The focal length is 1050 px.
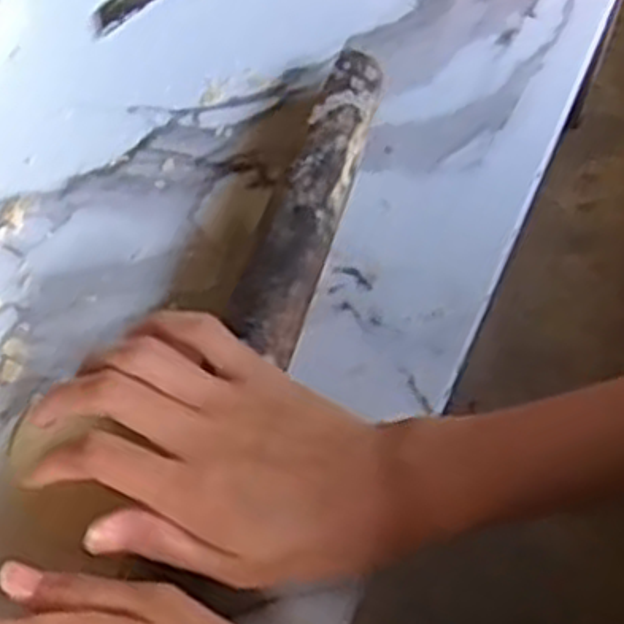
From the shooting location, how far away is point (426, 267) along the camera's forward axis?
19.84 inches

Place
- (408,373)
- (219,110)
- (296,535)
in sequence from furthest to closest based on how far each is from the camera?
(219,110)
(408,373)
(296,535)

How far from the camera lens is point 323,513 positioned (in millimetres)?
399

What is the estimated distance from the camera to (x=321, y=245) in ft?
1.554

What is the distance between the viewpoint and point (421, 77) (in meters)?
0.550

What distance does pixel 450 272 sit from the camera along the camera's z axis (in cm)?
50.4

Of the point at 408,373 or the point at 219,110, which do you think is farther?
the point at 219,110

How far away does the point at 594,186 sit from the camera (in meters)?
1.512

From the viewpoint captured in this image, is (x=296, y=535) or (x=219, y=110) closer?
(x=296, y=535)

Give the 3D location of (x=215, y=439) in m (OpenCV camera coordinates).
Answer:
(-0.036, 0.046, 0.405)

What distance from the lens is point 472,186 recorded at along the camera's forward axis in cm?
52.3

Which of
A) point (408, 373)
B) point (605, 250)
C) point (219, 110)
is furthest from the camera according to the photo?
point (605, 250)

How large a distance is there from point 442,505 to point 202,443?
9.1 centimetres

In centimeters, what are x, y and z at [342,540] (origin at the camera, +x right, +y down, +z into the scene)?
(1.1, 8.1, 39.8)

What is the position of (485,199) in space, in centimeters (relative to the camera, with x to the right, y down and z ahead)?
(8.7, -5.6, 52.0)

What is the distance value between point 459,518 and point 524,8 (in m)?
0.300

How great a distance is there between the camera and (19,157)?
0.531m

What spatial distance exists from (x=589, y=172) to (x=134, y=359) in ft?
3.987

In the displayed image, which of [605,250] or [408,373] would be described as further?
[605,250]

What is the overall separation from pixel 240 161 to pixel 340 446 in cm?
17.6

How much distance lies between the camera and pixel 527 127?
536 millimetres

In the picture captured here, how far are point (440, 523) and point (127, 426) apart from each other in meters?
0.122

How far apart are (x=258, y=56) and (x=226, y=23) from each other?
0.027 m
